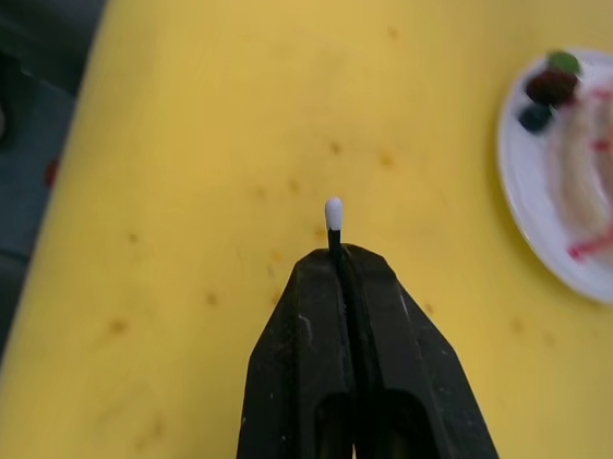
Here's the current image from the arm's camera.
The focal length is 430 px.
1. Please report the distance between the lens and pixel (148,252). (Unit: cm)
Around 14.2 cm.
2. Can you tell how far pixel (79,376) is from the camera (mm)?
About 132 mm from the camera.
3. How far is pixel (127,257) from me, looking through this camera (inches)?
The depth is 5.5 in.
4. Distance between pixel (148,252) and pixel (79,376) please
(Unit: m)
Roughly 0.043 m.
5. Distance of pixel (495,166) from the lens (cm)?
Its depth is about 19.2 cm.
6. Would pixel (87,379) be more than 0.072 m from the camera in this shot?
Yes.
